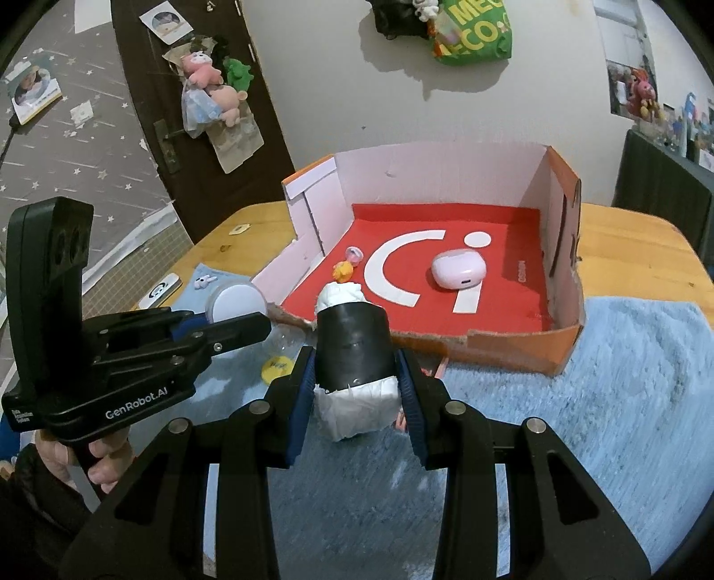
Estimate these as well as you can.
In this image, which is closer: the spot at pixel x=360, y=412 or the spot at pixel x=367, y=98?
the spot at pixel x=360, y=412

What distance separates the spot at pixel x=484, y=200 from the camera?
~29.4 centimeters

For this image, determine the depth of the spot at pixel x=310, y=64.
~107.6 centimeters

What's the z-distance of the spot at pixel x=370, y=394 from the camera?
~10.0 centimeters

Can you measure the spot at pixel x=310, y=64 to the spot at pixel x=460, y=121?
~81.4 centimeters

